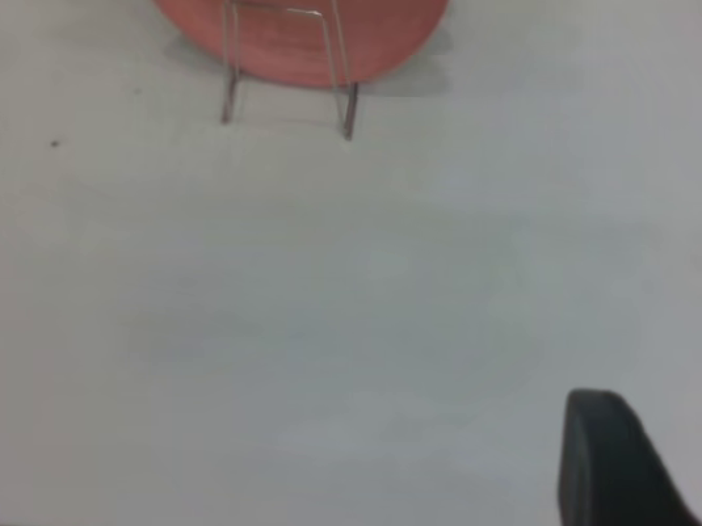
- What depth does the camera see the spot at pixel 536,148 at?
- 52.8 centimetres
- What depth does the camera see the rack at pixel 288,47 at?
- 53.5 centimetres
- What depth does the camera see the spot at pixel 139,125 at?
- 53.4 centimetres
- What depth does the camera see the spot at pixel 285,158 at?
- 52.2 centimetres
